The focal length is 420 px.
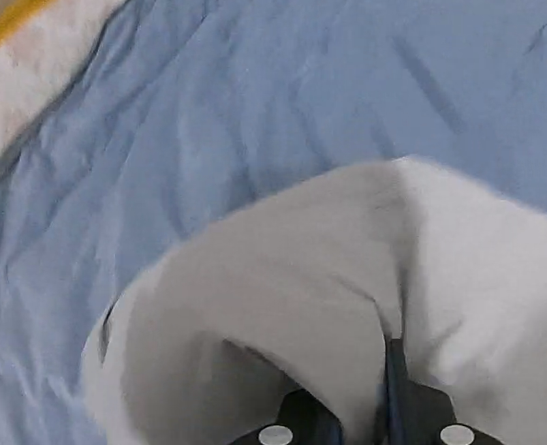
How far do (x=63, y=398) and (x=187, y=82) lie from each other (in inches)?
14.70

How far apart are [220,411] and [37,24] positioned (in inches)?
26.61

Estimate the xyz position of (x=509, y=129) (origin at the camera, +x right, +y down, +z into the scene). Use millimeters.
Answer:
(213, -91, 339)

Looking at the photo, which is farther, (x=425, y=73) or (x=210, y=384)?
(x=425, y=73)

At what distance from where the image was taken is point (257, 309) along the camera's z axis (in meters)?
0.113

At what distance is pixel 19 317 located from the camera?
12.68 inches

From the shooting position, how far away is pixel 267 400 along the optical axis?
0.340ft

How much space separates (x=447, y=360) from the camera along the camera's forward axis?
0.116 metres

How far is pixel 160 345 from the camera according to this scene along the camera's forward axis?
0.113m

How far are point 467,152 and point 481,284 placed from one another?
9.48 inches

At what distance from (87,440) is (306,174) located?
26.1cm

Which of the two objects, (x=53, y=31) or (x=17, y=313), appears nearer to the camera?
(x=17, y=313)

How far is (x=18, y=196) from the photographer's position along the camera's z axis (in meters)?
0.432

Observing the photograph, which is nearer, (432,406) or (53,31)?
(432,406)

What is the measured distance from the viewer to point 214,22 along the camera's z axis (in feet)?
1.955

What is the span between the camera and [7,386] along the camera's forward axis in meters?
0.280

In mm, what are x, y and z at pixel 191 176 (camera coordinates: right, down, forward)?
(-73, -41, 370)

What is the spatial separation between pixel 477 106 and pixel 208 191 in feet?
0.869

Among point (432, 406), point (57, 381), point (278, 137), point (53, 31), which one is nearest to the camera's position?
point (432, 406)

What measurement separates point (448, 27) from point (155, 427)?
1.799 feet

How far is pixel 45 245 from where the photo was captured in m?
0.371

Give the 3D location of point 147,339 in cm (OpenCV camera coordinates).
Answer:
(-3.7, 3.2, 11.5)

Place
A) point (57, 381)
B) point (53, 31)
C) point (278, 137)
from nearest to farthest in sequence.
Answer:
point (57, 381) → point (278, 137) → point (53, 31)
